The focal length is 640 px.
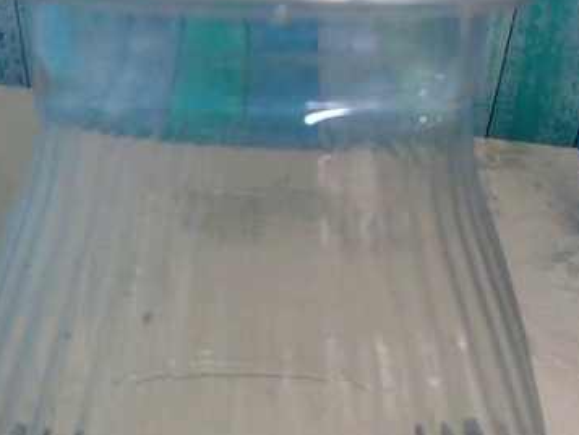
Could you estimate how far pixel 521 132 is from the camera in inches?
24.39

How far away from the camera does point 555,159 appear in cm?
52.9

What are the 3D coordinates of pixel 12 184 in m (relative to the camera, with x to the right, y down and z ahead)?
(-0.191, -0.023, 0.425)

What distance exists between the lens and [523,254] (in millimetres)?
389

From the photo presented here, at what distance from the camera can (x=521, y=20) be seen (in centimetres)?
57.3

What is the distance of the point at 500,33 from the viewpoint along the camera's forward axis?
581 mm

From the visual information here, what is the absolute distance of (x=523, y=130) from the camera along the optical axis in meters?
0.619

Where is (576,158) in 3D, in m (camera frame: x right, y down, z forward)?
(0.234, -0.048, 0.536)

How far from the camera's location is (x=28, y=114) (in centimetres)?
54.7

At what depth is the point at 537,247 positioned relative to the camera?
397 millimetres

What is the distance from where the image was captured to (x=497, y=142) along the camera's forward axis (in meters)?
0.556
